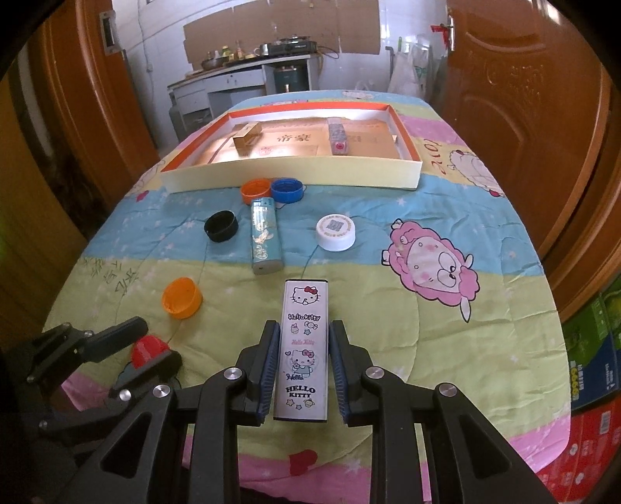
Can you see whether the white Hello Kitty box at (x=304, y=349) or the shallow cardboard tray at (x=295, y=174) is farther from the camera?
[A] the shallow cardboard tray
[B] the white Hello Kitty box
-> A
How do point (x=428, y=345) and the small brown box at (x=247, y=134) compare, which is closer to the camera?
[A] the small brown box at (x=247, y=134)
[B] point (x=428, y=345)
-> B
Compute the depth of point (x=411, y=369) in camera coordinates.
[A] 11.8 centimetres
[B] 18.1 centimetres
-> A
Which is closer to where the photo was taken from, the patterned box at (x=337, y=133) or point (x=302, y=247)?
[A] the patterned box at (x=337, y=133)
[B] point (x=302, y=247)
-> B
